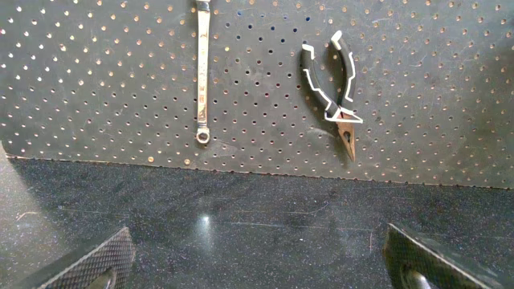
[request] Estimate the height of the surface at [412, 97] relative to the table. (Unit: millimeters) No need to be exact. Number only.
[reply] 127
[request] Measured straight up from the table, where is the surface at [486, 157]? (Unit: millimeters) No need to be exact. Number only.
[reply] 50
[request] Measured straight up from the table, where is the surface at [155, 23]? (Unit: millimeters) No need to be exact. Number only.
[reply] 191
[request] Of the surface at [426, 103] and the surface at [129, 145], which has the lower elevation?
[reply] surface at [129, 145]
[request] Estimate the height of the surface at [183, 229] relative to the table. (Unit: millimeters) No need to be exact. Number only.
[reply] 0
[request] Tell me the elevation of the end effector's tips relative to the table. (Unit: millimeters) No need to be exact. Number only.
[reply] 152
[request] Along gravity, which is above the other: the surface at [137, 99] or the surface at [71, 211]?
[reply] surface at [137, 99]
